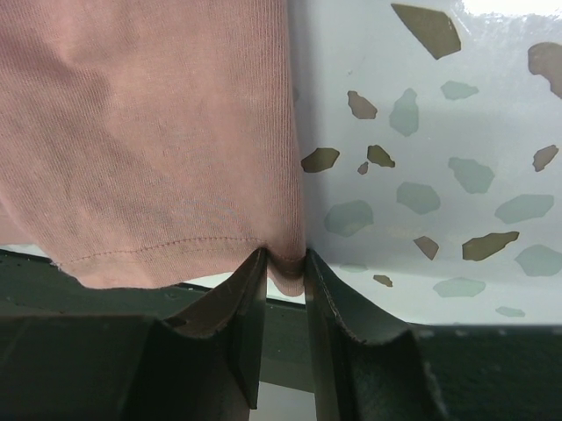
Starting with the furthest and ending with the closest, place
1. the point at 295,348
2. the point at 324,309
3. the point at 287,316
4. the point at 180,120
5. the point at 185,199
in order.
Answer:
the point at 295,348
the point at 287,316
the point at 185,199
the point at 180,120
the point at 324,309

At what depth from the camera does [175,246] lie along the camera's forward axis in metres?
0.14

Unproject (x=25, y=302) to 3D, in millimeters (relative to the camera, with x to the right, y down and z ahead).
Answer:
(-198, 65, 258)

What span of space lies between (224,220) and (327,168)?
0.150 feet

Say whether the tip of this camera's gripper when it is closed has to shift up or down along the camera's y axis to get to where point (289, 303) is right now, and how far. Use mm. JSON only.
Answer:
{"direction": "down", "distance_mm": 28}

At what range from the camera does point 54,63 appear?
0.10 meters

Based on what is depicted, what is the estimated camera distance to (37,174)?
0.11 metres

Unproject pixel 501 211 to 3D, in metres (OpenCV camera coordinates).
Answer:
(0.069, -0.001, 0.111)

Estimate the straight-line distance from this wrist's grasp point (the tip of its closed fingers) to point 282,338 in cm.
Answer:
7.9

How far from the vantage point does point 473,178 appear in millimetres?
104

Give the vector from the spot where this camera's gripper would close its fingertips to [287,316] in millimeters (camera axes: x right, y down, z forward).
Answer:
(1, 37, 40)

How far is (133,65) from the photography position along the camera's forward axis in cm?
9.6

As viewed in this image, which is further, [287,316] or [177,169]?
[287,316]

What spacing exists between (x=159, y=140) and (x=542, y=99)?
0.358 ft

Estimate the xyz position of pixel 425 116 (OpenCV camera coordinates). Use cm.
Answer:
(3.8, -2.7, 9.4)

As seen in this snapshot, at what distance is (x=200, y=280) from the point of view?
18.2 cm

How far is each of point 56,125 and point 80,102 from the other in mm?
12

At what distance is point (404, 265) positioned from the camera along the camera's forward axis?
0.14 meters

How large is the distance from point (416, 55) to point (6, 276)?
0.29 m

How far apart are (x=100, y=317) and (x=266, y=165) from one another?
8.1 centimetres

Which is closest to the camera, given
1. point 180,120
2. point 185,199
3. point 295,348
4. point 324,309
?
point 324,309

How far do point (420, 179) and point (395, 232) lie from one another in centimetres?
2.7

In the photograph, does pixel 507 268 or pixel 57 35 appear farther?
pixel 507 268

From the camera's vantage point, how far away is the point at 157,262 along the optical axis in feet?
0.47

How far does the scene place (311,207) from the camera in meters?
0.13

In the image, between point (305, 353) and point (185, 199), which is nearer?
point (185, 199)

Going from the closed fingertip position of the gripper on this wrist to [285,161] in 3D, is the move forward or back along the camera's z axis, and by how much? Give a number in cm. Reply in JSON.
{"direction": "back", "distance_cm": 4.1}
